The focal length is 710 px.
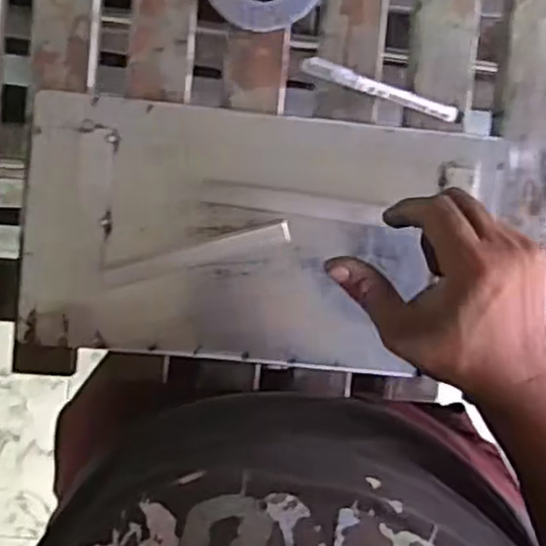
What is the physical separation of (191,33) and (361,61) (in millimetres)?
139

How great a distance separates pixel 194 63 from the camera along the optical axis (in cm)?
56.7

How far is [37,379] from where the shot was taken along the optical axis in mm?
1441

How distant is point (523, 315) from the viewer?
0.440 meters

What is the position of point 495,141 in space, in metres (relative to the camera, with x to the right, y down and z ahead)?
(0.181, -0.107, 0.590)

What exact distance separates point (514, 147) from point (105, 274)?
35.0 cm

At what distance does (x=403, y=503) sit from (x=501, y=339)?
0.395 ft

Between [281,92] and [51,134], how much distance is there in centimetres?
18.6

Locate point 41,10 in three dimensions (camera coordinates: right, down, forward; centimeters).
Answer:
(-18.0, -20.5, 54.9)

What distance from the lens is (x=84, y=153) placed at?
21.95 inches

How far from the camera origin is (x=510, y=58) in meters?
0.592

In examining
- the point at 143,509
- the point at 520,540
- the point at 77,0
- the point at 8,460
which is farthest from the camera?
the point at 8,460

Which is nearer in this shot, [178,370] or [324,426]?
[324,426]

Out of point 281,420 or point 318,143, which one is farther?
point 318,143

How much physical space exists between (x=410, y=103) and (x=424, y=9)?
80 millimetres

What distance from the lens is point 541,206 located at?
597 mm

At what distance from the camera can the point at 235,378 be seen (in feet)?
1.929

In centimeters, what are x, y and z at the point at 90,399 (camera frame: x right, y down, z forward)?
(-18.5, 12.8, 71.6)

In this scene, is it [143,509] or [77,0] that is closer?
[143,509]

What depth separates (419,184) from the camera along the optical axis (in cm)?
58.2

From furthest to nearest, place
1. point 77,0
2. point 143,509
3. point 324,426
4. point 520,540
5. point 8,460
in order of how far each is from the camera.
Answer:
point 8,460, point 77,0, point 324,426, point 520,540, point 143,509

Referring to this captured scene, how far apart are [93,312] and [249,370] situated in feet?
0.446

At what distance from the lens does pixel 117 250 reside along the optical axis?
0.567 m
